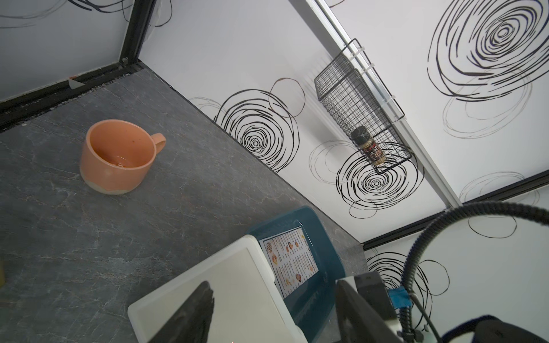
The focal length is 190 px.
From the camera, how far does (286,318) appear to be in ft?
0.697

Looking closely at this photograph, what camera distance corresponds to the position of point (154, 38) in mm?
549

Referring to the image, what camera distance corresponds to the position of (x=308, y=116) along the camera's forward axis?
646 millimetres

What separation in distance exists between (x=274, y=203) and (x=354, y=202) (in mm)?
411

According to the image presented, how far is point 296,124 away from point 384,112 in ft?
0.877

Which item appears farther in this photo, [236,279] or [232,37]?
[232,37]

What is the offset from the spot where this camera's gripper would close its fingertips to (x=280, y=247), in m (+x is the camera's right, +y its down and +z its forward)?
(0.022, 0.147, 0.452)

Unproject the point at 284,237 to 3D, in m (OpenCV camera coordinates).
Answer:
(0.035, 0.181, 0.582)

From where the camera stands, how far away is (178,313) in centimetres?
6.9

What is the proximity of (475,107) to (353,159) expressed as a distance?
36.0cm

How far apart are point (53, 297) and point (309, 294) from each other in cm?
50.8

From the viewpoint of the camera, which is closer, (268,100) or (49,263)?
(49,263)

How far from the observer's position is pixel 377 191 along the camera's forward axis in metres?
0.801

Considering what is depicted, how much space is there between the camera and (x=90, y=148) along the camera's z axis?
262 millimetres

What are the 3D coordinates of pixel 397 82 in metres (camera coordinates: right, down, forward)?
(0.351, -0.241, 0.540)

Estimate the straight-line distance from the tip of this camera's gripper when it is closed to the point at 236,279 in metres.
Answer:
0.152

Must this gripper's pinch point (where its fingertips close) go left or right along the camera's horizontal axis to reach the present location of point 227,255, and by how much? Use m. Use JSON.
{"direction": "left", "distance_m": 0.054}

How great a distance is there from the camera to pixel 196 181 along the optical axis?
473 millimetres

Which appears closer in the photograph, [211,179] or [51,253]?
[51,253]

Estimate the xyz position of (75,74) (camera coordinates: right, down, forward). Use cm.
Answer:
(-45.3, -21.5, 43.9)

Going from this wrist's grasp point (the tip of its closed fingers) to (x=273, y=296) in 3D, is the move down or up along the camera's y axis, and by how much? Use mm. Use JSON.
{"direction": "down", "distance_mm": 80}

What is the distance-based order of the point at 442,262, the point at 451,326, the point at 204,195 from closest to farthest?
the point at 204,195 < the point at 451,326 < the point at 442,262

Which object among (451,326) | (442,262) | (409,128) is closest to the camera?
(409,128)

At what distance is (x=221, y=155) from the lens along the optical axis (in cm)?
57.9

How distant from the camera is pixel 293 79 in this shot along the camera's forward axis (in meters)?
0.582

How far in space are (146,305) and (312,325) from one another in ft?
1.157

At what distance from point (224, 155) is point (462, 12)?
673 mm
